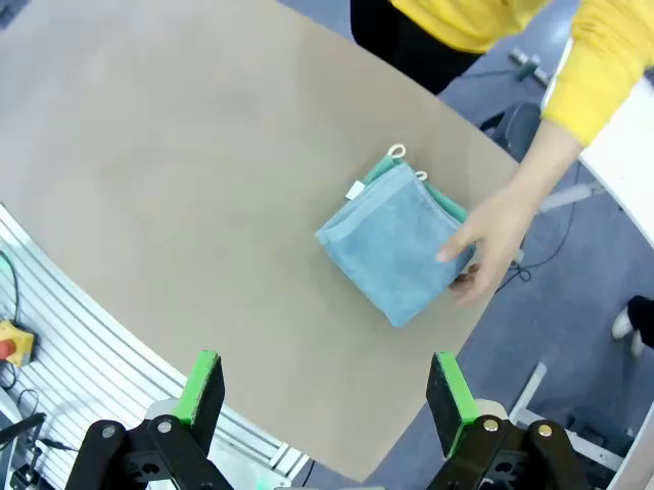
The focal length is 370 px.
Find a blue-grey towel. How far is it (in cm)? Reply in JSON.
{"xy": [384, 239], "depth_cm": 50.5}
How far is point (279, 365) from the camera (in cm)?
51.8
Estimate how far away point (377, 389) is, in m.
0.530
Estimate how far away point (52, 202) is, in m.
0.496
